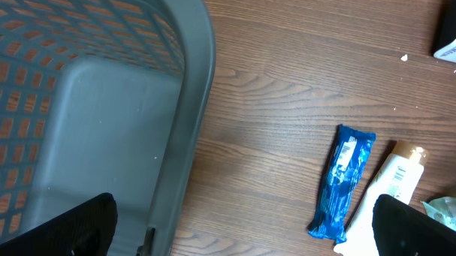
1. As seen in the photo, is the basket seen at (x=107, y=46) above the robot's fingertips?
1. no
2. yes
2.
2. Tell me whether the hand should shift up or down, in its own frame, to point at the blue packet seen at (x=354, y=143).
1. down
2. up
1.
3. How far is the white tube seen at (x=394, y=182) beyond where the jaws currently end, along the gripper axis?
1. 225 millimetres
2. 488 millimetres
1.
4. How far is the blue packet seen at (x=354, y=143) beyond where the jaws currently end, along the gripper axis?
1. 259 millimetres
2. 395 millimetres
1.
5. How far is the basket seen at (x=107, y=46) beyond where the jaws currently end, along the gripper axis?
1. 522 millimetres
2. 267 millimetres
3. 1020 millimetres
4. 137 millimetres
2.
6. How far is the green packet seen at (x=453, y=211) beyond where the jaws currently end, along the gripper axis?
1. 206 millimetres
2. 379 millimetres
1.
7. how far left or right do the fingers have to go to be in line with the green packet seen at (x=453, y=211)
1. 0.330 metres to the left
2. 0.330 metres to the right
2.
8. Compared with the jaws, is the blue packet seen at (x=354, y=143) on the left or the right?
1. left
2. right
2.
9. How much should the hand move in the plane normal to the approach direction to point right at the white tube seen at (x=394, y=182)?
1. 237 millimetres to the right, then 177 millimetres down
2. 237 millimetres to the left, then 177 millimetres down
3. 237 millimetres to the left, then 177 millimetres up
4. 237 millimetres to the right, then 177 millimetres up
1.
